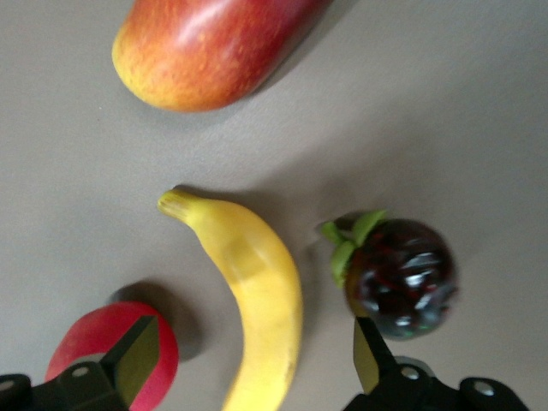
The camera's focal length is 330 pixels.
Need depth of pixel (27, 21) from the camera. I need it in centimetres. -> 18.4 cm.
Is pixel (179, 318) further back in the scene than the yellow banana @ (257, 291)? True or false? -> True.
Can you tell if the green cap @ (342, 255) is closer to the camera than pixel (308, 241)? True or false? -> True.
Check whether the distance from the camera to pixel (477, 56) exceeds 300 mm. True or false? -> False.
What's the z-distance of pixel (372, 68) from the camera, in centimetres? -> 16.5 cm.
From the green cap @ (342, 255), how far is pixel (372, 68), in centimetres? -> 9.5 cm.
